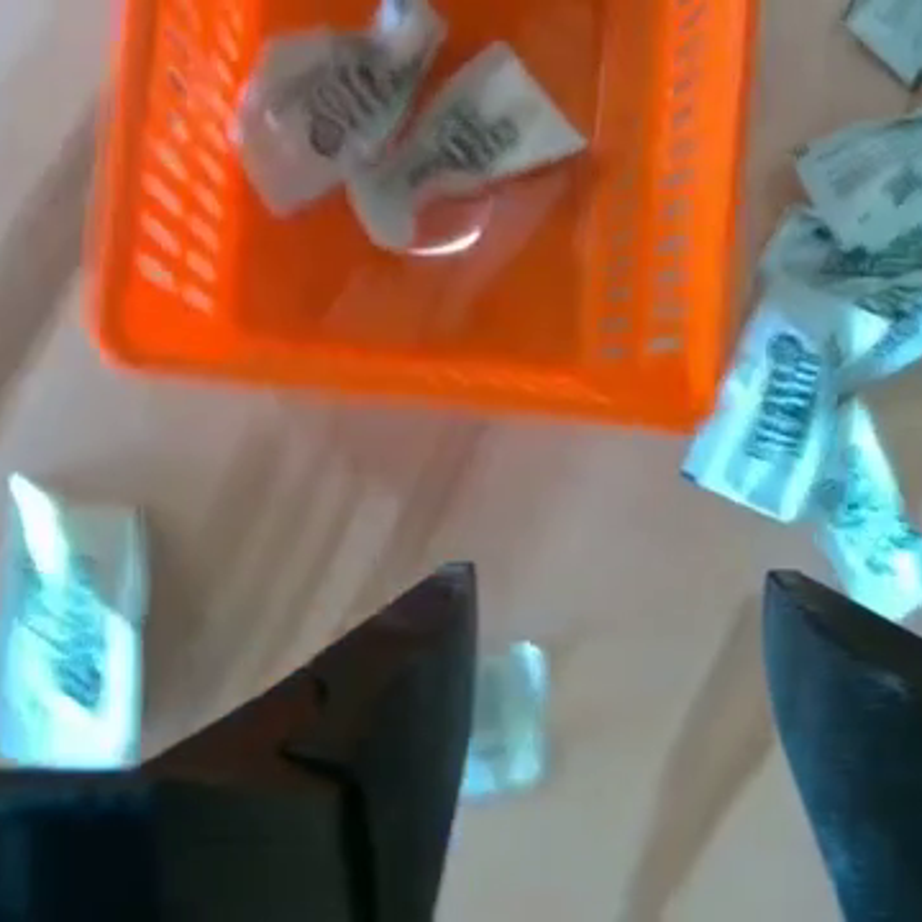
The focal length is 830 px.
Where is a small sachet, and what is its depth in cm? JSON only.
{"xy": [498, 715], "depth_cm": 20.8}
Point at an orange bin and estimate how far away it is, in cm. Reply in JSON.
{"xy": [405, 267], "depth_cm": 20.1}
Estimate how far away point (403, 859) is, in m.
0.074
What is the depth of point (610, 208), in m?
0.207
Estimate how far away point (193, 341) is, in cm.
15.3
